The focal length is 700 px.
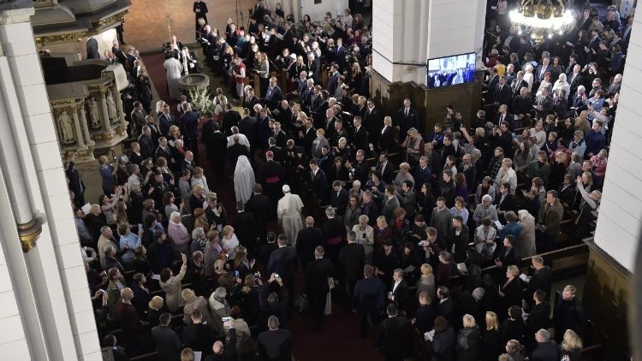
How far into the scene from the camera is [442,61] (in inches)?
586

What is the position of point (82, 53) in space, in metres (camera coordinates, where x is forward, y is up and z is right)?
(18.41, 3.36, -6.30)

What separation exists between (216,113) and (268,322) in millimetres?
7232

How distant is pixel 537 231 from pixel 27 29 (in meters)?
8.32

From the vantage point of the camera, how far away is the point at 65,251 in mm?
6105

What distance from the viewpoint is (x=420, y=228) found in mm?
10391

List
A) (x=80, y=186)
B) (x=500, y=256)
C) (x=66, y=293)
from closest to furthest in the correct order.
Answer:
(x=66, y=293) < (x=500, y=256) < (x=80, y=186)

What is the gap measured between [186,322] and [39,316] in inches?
116

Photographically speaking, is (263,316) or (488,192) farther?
(488,192)

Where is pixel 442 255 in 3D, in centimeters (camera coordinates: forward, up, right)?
(936, -101, 164)

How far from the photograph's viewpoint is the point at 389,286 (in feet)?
33.6

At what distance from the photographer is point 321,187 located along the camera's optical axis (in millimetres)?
12133

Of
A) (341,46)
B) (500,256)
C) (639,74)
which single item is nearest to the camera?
(639,74)

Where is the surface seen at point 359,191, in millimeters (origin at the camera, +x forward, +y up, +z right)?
(11469, -176, 641)

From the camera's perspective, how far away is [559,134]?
47.8 ft

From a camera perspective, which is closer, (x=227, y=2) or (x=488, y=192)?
(x=488, y=192)

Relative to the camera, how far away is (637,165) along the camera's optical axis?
26.9 feet

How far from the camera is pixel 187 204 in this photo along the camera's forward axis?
12.0 metres

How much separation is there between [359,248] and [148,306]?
299 centimetres

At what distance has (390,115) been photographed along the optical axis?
15.9m

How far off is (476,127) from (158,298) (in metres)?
8.04

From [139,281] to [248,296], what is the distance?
56.8 inches

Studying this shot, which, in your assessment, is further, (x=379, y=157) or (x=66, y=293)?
(x=379, y=157)
